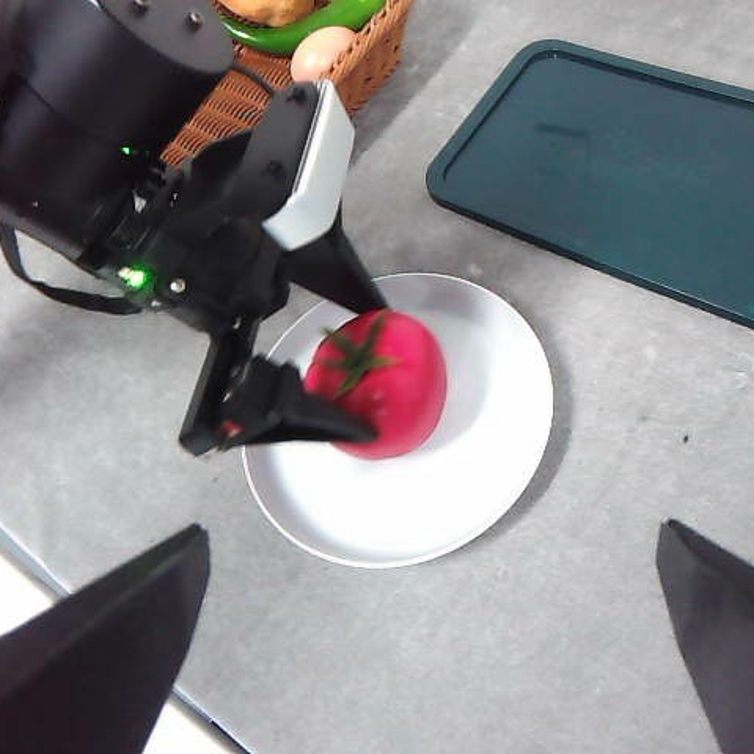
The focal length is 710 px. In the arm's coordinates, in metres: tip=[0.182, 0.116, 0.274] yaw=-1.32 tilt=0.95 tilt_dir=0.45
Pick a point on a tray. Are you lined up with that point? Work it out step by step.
Tray: at (723, 197)
Spot straight below the gripper: (573, 716)
Offset right in the picture: about 0.121 m
Offset up in the picture: about 0.284 m
Picture right, in the arm's axes = (cos(yaw), sin(yaw)) = (cos(-1.32), sin(-1.32)) = (0.248, -0.969)
Picture up, in the arm's axes = (-sin(yaw), cos(yaw)) = (0.969, 0.248)
Move = offset right * picture right + offset up * picture up = 0.121 * (0.248, -0.969) + 0.284 * (0.969, 0.248) = (0.305, -0.047) m
Target = tip + move = (0.182, 0.116) + (0.305, -0.047) = (0.487, 0.069) m
Length of the move = sqrt(0.305^2 + (-0.047)^2) = 0.309 m
Lined up (within 0.02 m)? 0.309 >= 0.02, so no
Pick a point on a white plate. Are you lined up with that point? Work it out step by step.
White plate: at (415, 506)
Spot straight below the gripper: (573, 716)
Offset right in the picture: about -0.074 m
Offset up in the picture: about 0.105 m
Picture right, in the arm's axes = (cos(yaw), sin(yaw)) = (cos(-1.32), sin(-1.32)) = (0.248, -0.969)
Picture up, in the arm's axes = (-sin(yaw), cos(yaw)) = (0.969, 0.248)
Move = offset right * picture right + offset up * picture up = -0.074 * (0.248, -0.969) + 0.105 * (0.969, 0.248) = (0.083, 0.098) m
Target = tip + move = (0.182, 0.116) + (0.083, 0.098) = (0.265, 0.214) m
Length of the move = sqrt(0.083^2 + 0.098^2) = 0.128 m
Lined up (within 0.02 m)? 0.128 >= 0.02, so no
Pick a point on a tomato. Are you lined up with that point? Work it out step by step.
Tomato: at (380, 368)
Spot straight below the gripper: (573, 716)
Offset right in the picture: about -0.074 m
Offset up in the picture: about 0.152 m
Picture right, in the arm's axes = (cos(yaw), sin(yaw)) = (cos(-1.32), sin(-1.32)) = (0.248, -0.969)
Picture up, in the arm's axes = (-sin(yaw), cos(yaw)) = (0.969, 0.248)
Move = offset right * picture right + offset up * picture up = -0.074 * (0.248, -0.969) + 0.152 * (0.969, 0.248) = (0.129, 0.109) m
Target = tip + move = (0.182, 0.116) + (0.129, 0.109) = (0.311, 0.225) m
Length of the move = sqrt(0.129^2 + 0.109^2) = 0.169 m
Lined up (within 0.02 m)? 0.169 >= 0.02, so no
